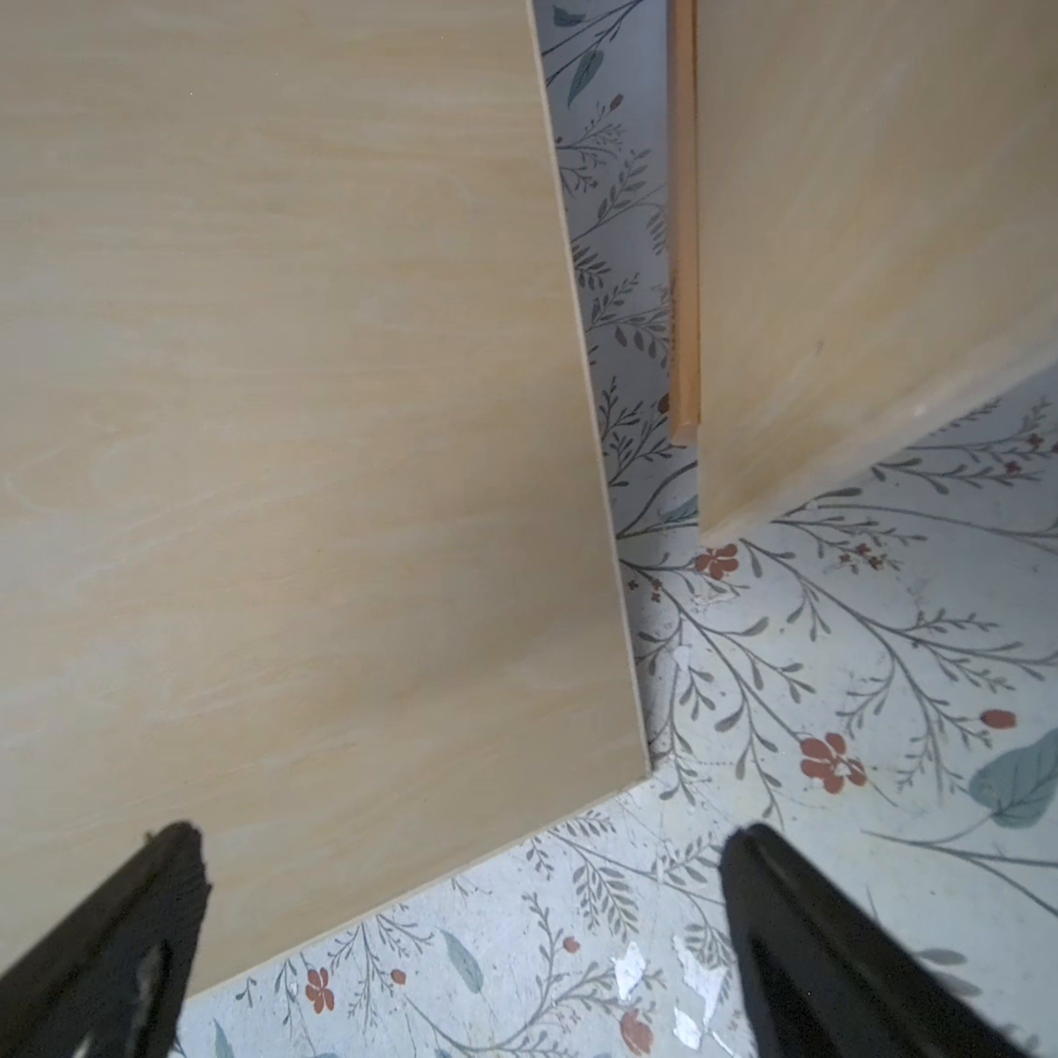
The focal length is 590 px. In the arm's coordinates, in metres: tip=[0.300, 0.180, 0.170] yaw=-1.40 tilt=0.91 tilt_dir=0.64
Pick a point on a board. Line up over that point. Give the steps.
Board: at (130, 512)
Spot straight below the gripper: (680, 786)
Error right in the picture ≈ -0.093 m
Error up in the picture ≈ 0.065 m
Picture right, in the arm's axes = (cos(yaw), sin(yaw)) = (cos(-1.40), sin(-1.40)) = (0.170, -0.985)
Picture up, in the arm's axes = (-sin(yaw), cos(yaw)) = (0.985, 0.170)
Move = error right * picture right + error up * picture up = -0.093 * (0.170, -0.985) + 0.065 * (0.985, 0.170) = (0.048, 0.103) m
New position = tip + move = (0.300, 0.180) + (0.048, 0.103) = (0.348, 0.283) m
Length of the move = sqrt(0.048^2 + 0.103^2) = 0.114 m
Lined up to begin with (within 0.02 m)? 0.114 >= 0.02, so no
